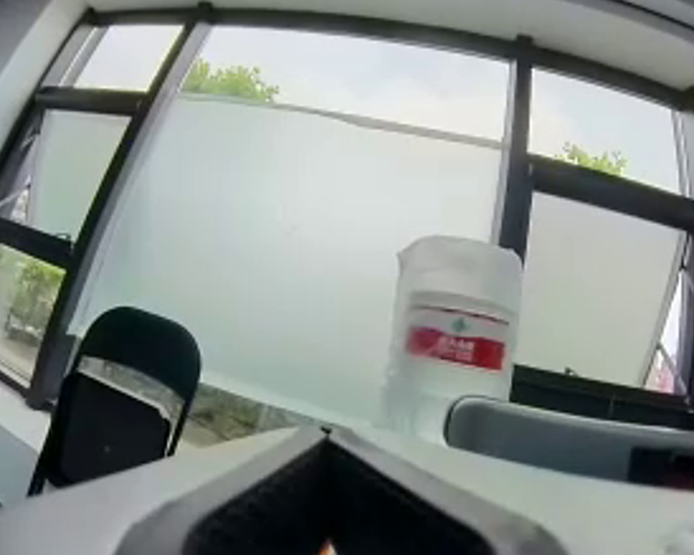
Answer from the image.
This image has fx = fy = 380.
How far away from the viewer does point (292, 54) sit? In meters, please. Approx. 1.61 m.
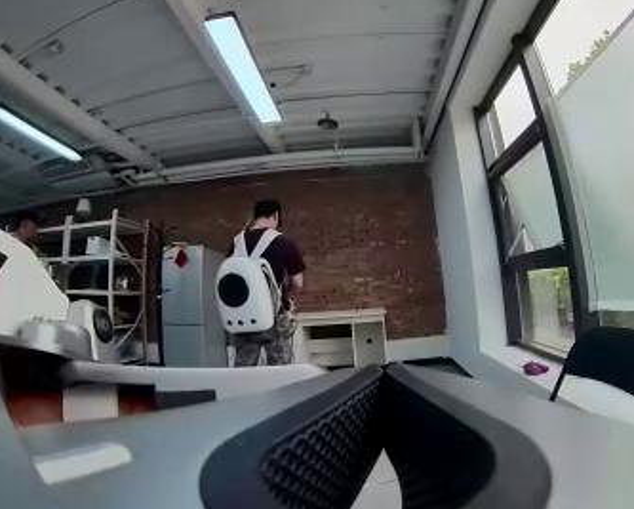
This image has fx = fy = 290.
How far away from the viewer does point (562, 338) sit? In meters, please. Approx. 1.44 m.
